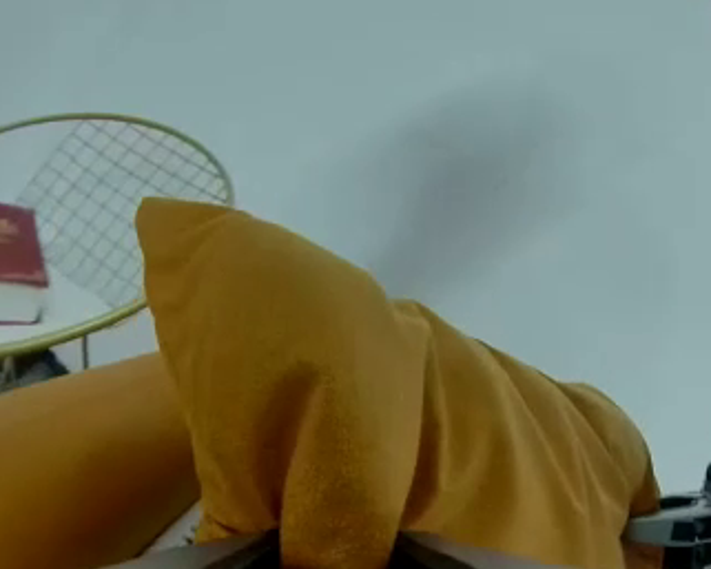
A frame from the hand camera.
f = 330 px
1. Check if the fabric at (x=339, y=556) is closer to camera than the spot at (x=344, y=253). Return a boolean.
True
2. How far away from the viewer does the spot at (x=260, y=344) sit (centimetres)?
9.7
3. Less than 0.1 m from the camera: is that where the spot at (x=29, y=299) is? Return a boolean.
False
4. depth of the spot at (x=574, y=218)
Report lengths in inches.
20.2
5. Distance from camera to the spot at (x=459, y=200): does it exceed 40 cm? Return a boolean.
True
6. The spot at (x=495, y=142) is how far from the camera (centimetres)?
53.3
